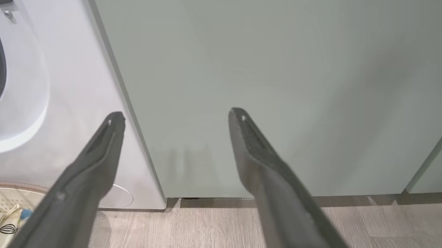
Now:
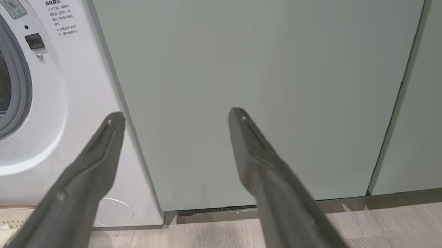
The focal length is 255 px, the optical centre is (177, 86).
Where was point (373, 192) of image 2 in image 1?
[411, 190]
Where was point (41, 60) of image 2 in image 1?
[11, 20]
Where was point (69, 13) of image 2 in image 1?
out of view
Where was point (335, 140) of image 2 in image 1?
[383, 133]
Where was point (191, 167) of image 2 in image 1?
[201, 156]
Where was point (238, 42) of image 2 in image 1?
[279, 0]
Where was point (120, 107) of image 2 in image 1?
[115, 83]
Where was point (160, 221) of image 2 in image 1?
[162, 206]
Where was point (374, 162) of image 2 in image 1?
[422, 159]
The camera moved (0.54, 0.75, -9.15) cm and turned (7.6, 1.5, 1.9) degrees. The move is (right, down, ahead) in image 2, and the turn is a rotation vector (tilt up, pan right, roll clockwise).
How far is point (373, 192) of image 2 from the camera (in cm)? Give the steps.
In image 1: (411, 190)
Lens distortion: too large to triangulate
Depth ≈ 48.6 cm
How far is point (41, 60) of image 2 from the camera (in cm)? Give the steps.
In image 1: (11, 20)
Lens distortion: small
Corrected for the turn = (11, 20) rotated by (-7.6, -1.5, -1.9) degrees = (4, 60)
Parallax in x = 4 - 41 = -37 px
Pixels from centre = 4 - 177 = -173 px
Depth = (focal length * move right - pixels from centre * move ahead) / parallax = (255 * 0.54 - (-173) * (-9.15)) / (-37) = (137.7 - 1582.95) / (-37) = -1445.25 / (-37) = 39.1 cm
